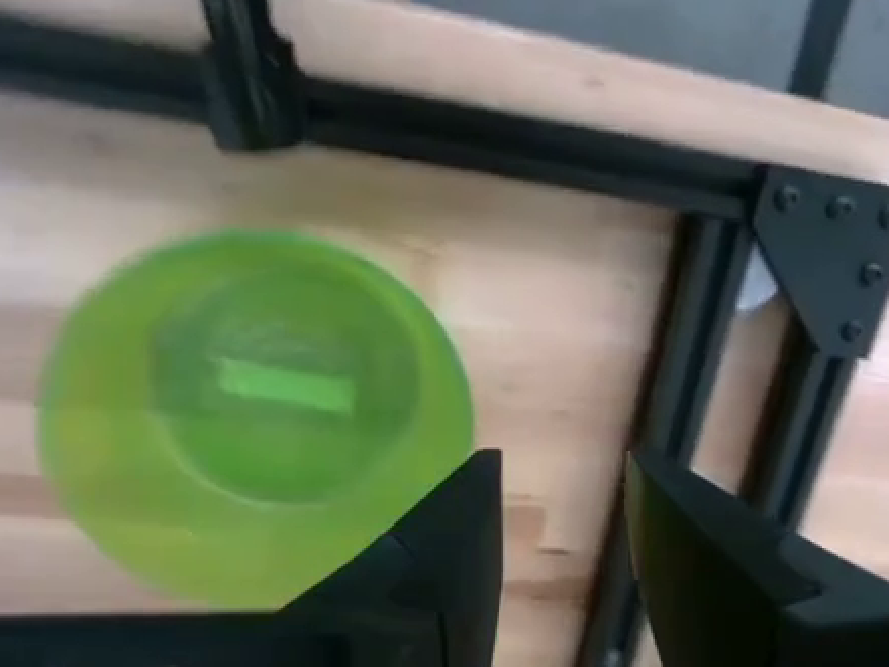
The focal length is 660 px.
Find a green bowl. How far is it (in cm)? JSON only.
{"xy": [253, 423], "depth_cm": 23.4}
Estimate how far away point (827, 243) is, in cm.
22.3
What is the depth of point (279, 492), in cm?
24.3
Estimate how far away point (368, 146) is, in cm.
19.4
